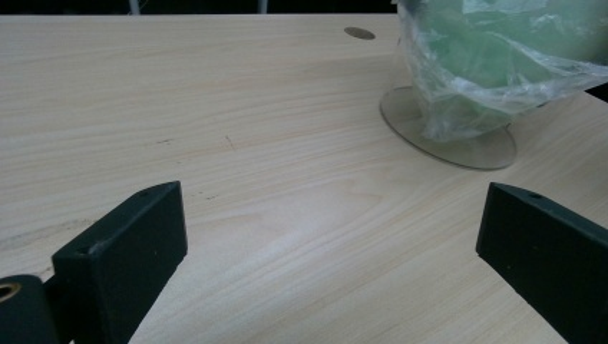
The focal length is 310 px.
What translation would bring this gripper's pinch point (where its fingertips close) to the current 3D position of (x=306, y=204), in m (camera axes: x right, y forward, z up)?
(-0.008, 0.095, -0.014)

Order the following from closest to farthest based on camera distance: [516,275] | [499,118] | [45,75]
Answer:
1. [516,275]
2. [499,118]
3. [45,75]

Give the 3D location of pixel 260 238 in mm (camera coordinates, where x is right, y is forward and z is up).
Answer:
(-26, 183, -39)

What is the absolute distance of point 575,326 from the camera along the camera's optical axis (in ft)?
0.22

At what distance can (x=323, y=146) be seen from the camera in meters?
0.26

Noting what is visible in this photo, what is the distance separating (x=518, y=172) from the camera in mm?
278

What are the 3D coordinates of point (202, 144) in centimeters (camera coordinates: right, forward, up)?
(-7.6, 23.3, 2.1)

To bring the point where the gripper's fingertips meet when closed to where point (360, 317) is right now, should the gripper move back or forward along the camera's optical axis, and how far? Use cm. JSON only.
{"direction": "forward", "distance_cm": 4.5}

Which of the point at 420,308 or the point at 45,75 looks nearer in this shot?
the point at 420,308

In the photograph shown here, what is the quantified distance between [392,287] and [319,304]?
4.4cm

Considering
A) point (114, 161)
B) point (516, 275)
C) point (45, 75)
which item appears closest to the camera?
point (516, 275)

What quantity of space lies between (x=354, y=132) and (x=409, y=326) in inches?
6.54

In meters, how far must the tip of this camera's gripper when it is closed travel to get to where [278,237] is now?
0.08

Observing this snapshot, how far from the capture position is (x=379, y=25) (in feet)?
1.72

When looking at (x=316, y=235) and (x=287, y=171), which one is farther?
(x=287, y=171)

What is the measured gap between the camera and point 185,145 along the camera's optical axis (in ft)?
0.75

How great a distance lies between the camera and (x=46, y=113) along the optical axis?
228 mm

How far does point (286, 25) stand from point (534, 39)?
327 mm

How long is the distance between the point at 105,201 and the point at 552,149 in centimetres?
39.9

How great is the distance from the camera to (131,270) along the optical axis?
6.2cm

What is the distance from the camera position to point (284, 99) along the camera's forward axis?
299 millimetres

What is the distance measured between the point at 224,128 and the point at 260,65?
124 mm

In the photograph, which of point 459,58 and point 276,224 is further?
point 459,58

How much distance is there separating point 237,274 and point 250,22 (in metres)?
0.38

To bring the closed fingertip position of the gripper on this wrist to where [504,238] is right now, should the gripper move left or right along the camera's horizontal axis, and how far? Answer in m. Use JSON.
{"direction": "right", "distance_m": 0.046}

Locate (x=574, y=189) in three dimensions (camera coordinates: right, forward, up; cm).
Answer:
(23.9, 27.3, -1.6)

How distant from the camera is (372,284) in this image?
173 mm
